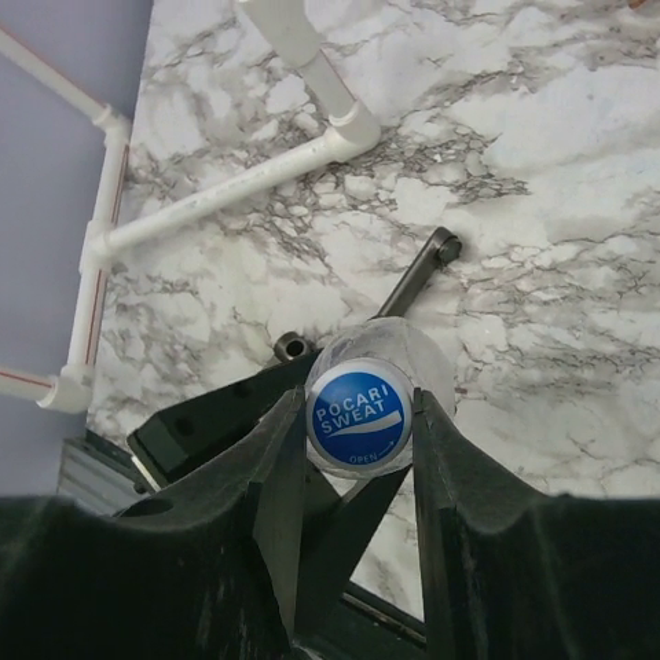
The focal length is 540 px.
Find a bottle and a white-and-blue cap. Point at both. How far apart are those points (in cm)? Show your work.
Bottle: pixel (362, 378), depth: about 14.1 cm
White-and-blue cap: pixel (359, 406), depth: about 14.1 cm
Gap in the image plane: about 0.7 cm
Depth gap = 14.1 - 14.1 = 0.0 cm
Distance = sqrt(gap in the image plane^2 + depth gap^2) = sqrt(0.7^2 + 0.0^2) = 0.7 cm
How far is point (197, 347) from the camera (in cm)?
62.9
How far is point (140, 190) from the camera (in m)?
0.694
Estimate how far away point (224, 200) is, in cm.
55.5
